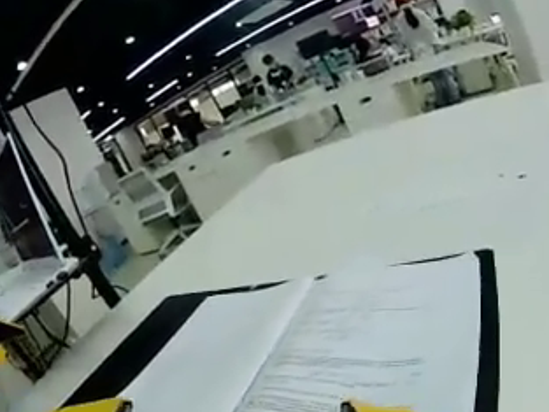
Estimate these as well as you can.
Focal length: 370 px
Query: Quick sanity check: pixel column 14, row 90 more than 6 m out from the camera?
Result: no
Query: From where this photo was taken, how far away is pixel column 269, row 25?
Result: Roughly 5.83 m.
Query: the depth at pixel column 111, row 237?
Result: I'd say 3.87 m.
